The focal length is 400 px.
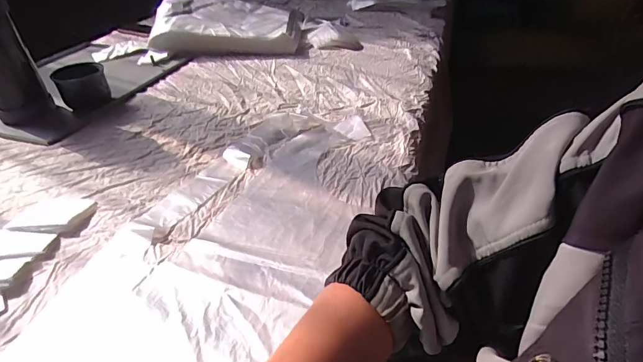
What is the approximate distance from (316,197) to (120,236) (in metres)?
0.254

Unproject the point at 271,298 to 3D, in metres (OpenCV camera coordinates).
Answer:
(-0.053, 0.126, 0.438)

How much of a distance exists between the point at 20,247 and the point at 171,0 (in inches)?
30.85

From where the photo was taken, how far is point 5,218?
0.563 metres

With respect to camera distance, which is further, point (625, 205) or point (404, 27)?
point (404, 27)

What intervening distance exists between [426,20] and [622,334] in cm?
126.9

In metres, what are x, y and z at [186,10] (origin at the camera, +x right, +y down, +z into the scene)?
(-0.367, -0.465, 1.102)

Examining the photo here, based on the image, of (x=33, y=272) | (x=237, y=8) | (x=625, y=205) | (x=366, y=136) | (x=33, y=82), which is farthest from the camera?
(x=237, y=8)

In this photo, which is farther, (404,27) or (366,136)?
(404,27)

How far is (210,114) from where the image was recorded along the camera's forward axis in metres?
0.783

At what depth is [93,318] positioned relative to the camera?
0.430m

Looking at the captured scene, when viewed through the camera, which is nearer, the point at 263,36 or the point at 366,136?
the point at 366,136

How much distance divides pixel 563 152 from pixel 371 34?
985 millimetres

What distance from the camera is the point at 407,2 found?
4.288 ft

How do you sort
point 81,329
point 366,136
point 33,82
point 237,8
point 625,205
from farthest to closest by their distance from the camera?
point 237,8
point 33,82
point 366,136
point 81,329
point 625,205

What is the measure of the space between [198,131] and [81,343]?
40.2 centimetres

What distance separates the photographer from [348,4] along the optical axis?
1411 mm

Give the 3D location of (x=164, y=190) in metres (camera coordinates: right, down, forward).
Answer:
(-0.228, 0.013, 0.598)

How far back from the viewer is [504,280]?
25.4 cm

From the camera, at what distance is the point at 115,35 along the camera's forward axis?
46.22 inches

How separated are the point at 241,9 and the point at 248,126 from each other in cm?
55.6

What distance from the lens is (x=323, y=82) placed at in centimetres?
87.4

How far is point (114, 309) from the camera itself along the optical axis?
0.442 m
